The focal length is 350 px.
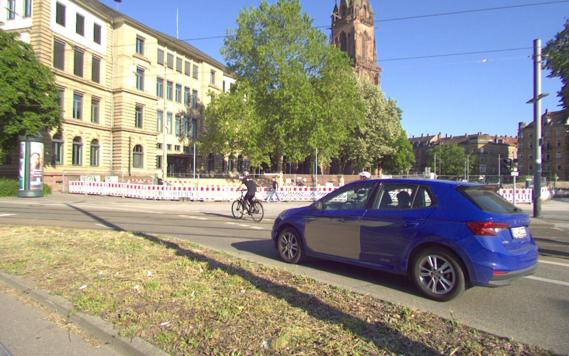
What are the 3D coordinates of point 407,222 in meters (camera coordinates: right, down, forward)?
(1.54, 0.54, 4.49)

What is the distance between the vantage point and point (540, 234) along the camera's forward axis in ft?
11.8

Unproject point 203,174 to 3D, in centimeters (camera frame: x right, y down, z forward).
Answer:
(-1249, -50, 5389)

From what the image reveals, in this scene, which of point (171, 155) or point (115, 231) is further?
point (171, 155)

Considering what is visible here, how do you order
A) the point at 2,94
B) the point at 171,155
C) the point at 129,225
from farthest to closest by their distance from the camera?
the point at 171,155 > the point at 2,94 > the point at 129,225

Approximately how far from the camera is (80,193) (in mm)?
28847

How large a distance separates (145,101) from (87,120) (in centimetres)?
771

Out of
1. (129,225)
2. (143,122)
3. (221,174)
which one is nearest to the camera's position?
(129,225)

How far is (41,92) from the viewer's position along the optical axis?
2598 cm

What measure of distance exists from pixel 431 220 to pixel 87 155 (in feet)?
132

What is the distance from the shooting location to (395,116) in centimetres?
4769

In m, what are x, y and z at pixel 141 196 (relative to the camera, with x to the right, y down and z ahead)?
(-10.77, 1.38, 26.14)

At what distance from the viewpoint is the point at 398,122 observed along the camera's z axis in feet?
169

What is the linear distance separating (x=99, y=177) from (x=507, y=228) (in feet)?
118

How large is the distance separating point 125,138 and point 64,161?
24.3 ft

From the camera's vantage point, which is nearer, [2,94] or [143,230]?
[143,230]

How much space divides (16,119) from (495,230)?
29684 mm

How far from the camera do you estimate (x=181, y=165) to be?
2144 inches

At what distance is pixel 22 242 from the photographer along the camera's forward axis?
7.10m

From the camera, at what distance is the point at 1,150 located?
25.5m

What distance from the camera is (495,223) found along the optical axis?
382 cm

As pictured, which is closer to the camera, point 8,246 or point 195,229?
point 8,246

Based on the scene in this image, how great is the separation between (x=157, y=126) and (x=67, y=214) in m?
33.4
